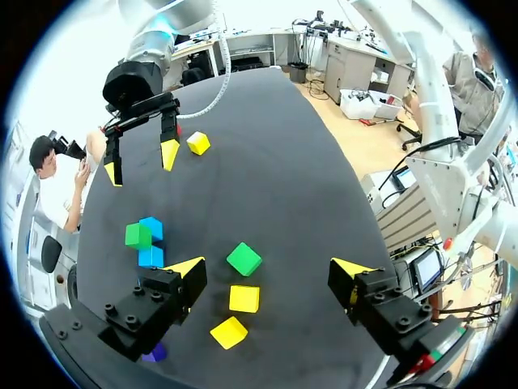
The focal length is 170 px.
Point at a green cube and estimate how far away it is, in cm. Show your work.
Pixel: (244, 259)
Endpoints: (233, 249), (255, 270)
Size in pixels = √((255 − 233)² + (270 − 249)²) = 30 px
Physical size ≈ 3.6 cm
Depth = focal length × physical size / size in pixels = 170 × 3.6 / 30 = 20.4 cm
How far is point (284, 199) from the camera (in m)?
0.26
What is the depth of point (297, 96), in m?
0.40
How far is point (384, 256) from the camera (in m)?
0.20
